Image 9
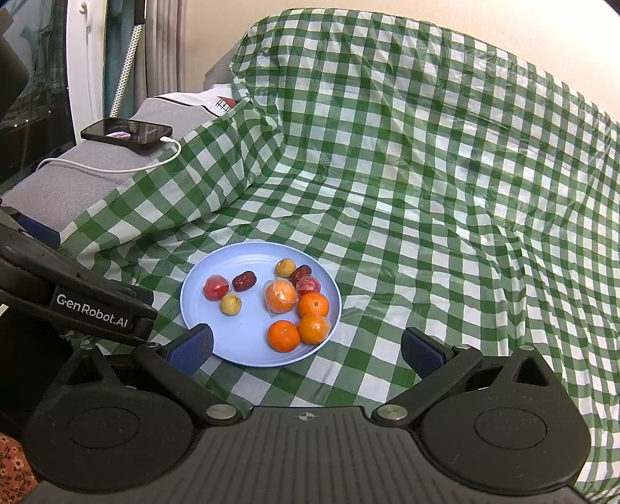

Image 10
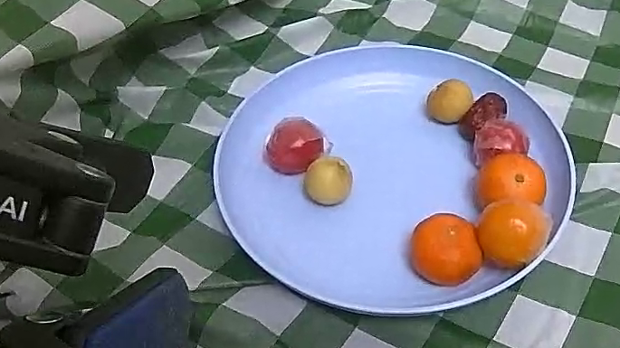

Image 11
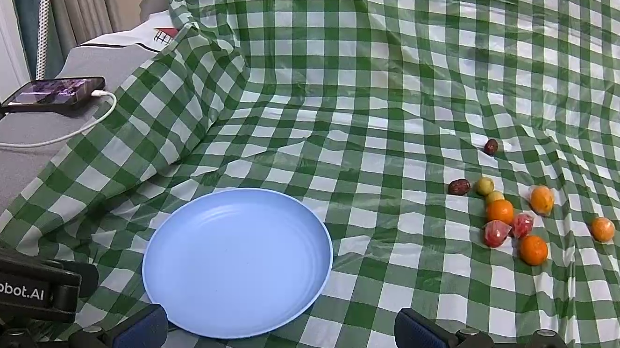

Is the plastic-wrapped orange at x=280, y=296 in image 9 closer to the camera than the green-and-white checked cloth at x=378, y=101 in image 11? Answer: yes
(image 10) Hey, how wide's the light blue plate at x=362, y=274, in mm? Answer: 197 millimeters
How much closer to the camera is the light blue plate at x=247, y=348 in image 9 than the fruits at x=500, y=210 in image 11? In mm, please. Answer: 57 millimeters
